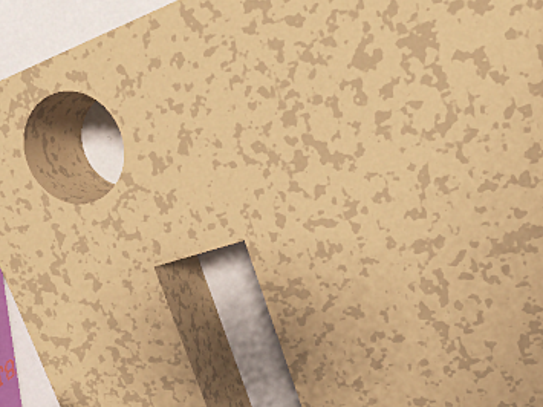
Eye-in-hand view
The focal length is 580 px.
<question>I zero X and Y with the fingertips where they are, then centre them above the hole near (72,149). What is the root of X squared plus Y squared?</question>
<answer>85 mm.</answer>
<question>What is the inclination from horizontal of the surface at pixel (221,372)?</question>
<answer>90°.</answer>
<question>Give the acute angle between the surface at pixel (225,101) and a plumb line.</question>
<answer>90°.</answer>
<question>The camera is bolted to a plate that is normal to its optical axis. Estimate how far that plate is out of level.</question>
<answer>15°.</answer>
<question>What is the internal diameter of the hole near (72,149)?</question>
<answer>31 mm.</answer>
